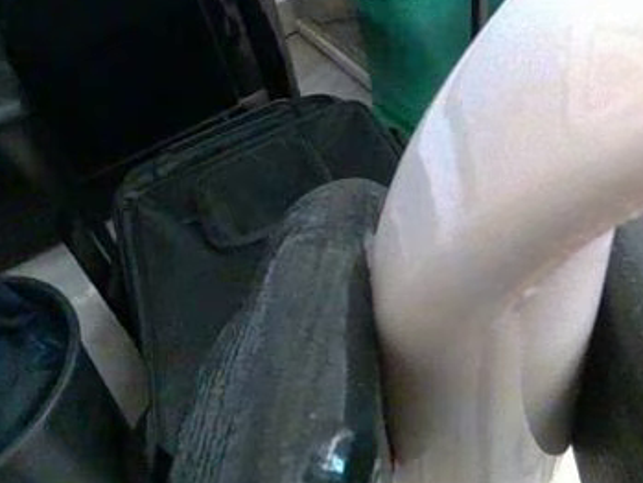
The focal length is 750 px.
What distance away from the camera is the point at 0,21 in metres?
0.97

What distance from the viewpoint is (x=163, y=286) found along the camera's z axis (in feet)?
2.78

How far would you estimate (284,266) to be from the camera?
0.211 feet

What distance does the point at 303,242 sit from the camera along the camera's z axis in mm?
67

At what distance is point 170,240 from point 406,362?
86.2 centimetres

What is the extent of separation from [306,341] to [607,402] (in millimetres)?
28

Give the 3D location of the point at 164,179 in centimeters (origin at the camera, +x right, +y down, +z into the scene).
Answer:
(-20.8, -8.5, 98.8)

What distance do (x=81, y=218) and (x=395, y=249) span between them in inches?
34.70

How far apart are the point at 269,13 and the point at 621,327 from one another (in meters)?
0.99

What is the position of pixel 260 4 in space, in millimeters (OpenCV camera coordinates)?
(-81, -321, 976)

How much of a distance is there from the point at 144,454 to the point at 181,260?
0.22 meters

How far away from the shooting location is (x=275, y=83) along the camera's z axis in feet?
3.53

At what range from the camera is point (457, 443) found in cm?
7.2

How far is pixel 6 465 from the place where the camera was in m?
0.68

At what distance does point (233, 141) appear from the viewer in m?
1.00

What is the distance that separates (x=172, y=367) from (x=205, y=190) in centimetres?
28.2

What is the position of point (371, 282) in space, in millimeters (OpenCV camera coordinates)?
(5, 4, 65)

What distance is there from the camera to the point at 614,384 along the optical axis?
0.202 ft
